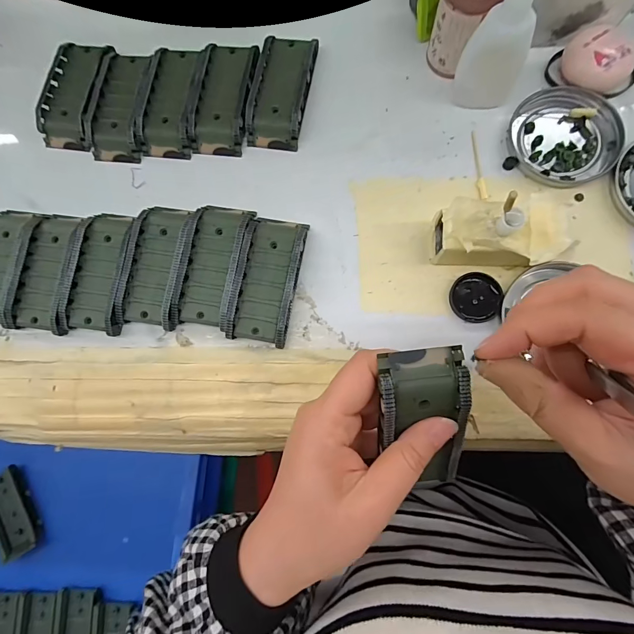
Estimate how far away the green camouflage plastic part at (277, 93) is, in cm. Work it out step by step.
Endpoints: (290, 39), (267, 148)
True span ≈ 9.2 cm
Span in the image = √((290 − 267)² + (148 − 39)²) = 111 px
Focal length ≈ 360 px
Depth = focal length × true span ÷ span in the image = 360 × 9.2 ÷ 111 = 29.8 cm
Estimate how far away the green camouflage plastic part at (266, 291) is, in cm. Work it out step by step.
Endpoints: (281, 221), (257, 340)
True span ≈ 9.0 cm
Span in the image = √((281 − 257)² + (340 − 221)²) = 121 px
Depth = focal length × true span ÷ span in the image = 360 × 9.0 ÷ 121 = 26.8 cm
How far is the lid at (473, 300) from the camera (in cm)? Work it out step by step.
Endpoints: (448, 296), (503, 296)
True span ≈ 4.0 cm
Span in the image = 503 − 448 = 55 px
Depth = focal length × true span ÷ span in the image = 360 × 4.0 ÷ 55 = 26.2 cm
